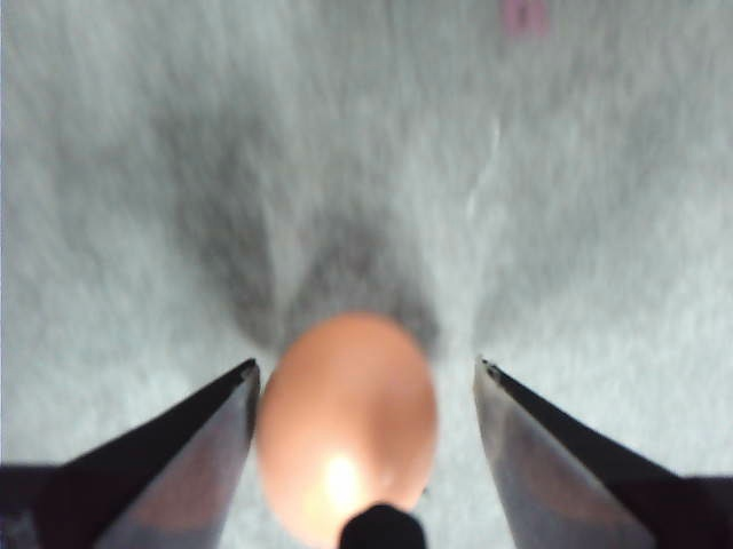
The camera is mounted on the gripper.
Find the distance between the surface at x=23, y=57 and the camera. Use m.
0.114
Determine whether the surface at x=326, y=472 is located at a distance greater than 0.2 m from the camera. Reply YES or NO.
NO
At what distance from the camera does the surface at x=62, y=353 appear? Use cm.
13.6
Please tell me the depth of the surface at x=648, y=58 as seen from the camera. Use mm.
120
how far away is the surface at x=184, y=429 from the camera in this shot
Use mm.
91
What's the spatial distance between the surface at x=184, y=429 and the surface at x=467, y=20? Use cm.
10.3
